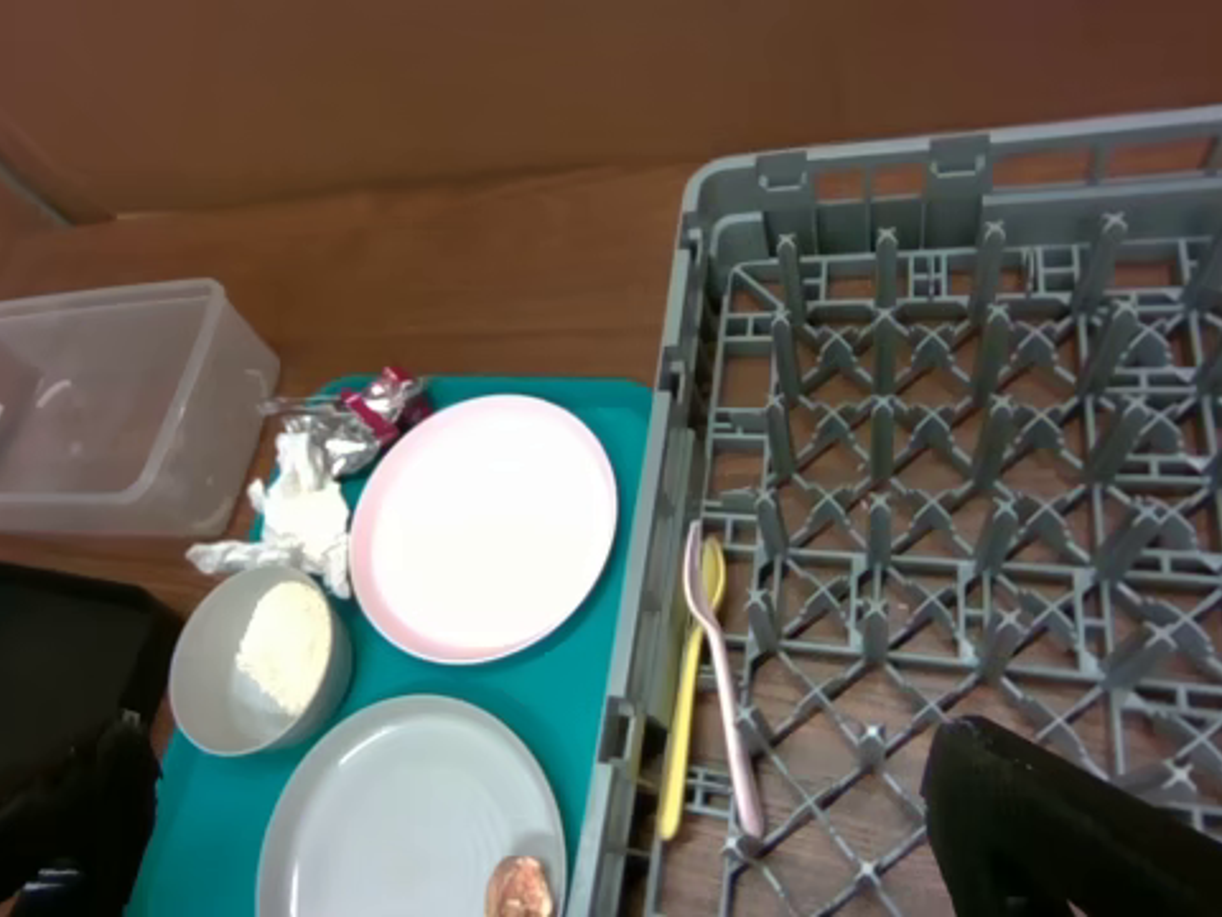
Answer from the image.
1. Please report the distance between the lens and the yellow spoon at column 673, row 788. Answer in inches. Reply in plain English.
The estimated depth of the yellow spoon at column 673, row 788 from the camera is 15.9 inches.
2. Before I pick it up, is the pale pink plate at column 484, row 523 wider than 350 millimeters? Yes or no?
no
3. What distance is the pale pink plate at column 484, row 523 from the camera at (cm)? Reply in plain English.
The pale pink plate at column 484, row 523 has a depth from the camera of 55.0 centimeters.
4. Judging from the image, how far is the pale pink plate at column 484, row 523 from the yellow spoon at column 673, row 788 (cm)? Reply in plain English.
Taking depth into account, the pale pink plate at column 484, row 523 and the yellow spoon at column 673, row 788 are 21.3 centimeters apart.
